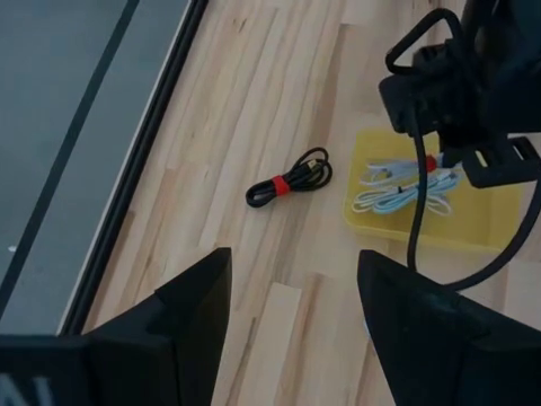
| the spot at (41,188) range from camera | 1715 mm |
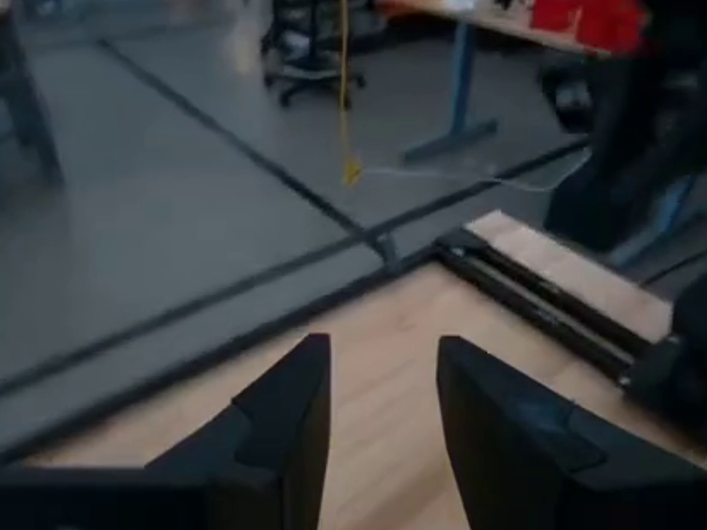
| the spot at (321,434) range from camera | 92 mm |
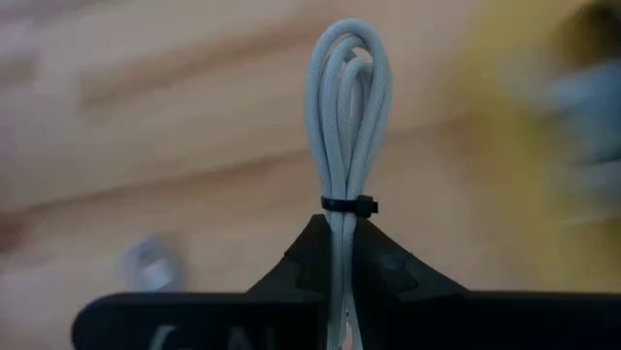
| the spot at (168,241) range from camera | 240 mm |
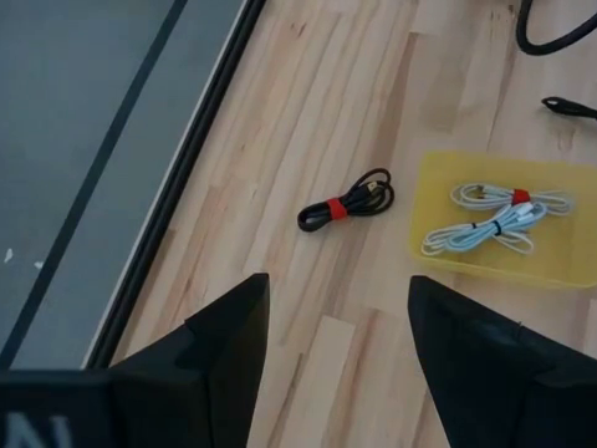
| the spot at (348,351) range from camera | 473 mm |
